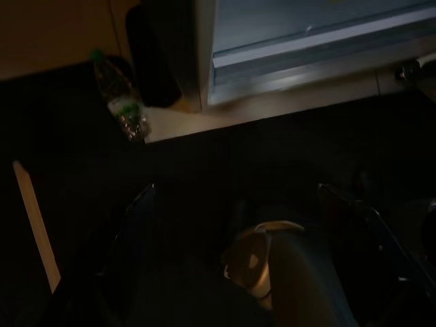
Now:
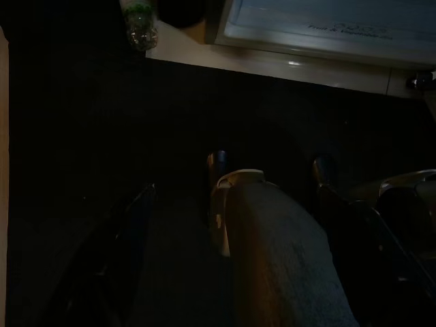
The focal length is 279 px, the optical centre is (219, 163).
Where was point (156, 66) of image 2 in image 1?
[157, 147]
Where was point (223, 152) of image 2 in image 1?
[242, 201]
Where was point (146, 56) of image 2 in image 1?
[146, 141]
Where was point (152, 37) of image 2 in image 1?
[145, 125]
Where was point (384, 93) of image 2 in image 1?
[378, 93]
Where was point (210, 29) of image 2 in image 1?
[195, 106]
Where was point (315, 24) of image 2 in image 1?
[289, 71]
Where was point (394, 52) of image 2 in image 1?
[373, 61]
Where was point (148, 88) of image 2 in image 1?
[157, 169]
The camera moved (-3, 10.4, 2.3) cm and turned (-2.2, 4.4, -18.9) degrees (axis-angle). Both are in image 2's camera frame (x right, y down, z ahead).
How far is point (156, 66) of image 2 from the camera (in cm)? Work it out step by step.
In image 1: (157, 147)
Lens distortion: small
Corrected for the turn = (157, 147) rotated by (2.2, -4.4, 18.9) degrees = (145, 113)
Parallax in y = 113 - 66 = 47 px
Pixels from centre = 113 - 163 = -50 px
Depth = (focal length · move down - pixels from centre · move ahead) / parallax = (279 · 10.4 - (-50) · 2.3) / 47 = (2901.6 - (-115)) / 47 = 3016.6 / 47 = 64.2 cm
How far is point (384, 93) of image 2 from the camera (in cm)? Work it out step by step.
In image 1: (378, 93)
Lens distortion: small
Corrected for the turn = (378, 93) rotated by (2.2, -4.4, 18.9) degrees = (367, 135)
Parallax in y = 135 - 93 = 42 px
Pixels from centre = 135 - 163 = -28 px
Depth = (focal length · move down - pixels from centre · move ahead) / parallax = (279 · 10.4 - (-28) · 2.3) / 42 = (2901.6 - (-64.4)) / 42 = 2966 / 42 = 70.6 cm
